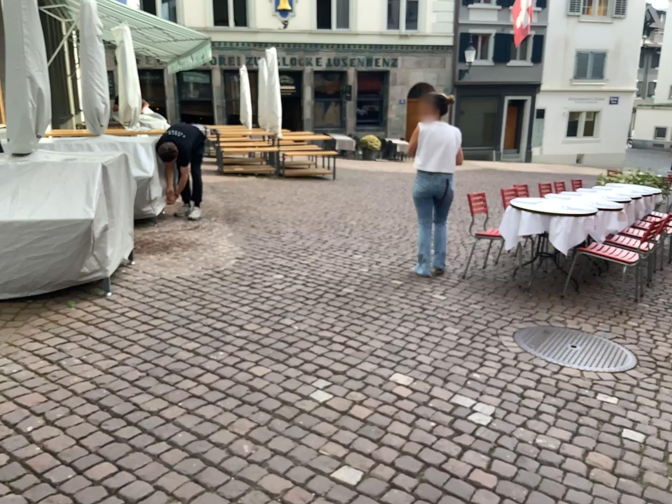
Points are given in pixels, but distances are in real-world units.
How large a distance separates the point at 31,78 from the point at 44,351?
1.96 meters

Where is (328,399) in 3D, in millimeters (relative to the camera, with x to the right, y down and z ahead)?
(-11, 709, 2732)

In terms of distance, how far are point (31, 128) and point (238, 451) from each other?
2928mm

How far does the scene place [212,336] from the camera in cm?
337

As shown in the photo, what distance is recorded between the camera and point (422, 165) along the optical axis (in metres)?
4.82

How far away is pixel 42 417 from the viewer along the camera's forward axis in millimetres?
2404

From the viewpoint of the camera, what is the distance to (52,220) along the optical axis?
351 cm

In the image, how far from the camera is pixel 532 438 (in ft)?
8.25

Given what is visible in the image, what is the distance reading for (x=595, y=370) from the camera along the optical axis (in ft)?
10.8

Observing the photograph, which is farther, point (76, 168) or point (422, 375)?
point (76, 168)

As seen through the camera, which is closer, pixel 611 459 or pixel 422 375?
pixel 611 459

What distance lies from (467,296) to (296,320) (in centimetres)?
155

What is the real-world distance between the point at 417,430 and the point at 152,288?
241 cm

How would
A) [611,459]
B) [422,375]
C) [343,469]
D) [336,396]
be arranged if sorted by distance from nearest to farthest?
[343,469], [611,459], [336,396], [422,375]

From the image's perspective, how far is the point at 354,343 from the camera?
11.2 ft

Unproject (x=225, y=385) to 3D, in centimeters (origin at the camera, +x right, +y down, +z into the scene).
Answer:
(-52, 66, 279)

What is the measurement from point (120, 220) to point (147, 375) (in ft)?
6.04

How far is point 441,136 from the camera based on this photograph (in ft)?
15.5

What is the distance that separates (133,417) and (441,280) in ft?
10.1

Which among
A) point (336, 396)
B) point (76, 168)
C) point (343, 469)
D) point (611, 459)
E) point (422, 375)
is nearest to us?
point (343, 469)

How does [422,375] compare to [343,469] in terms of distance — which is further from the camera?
[422,375]

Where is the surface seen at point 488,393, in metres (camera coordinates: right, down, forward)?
(0.82, 0.73, 2.92)

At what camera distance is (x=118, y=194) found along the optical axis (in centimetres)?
425
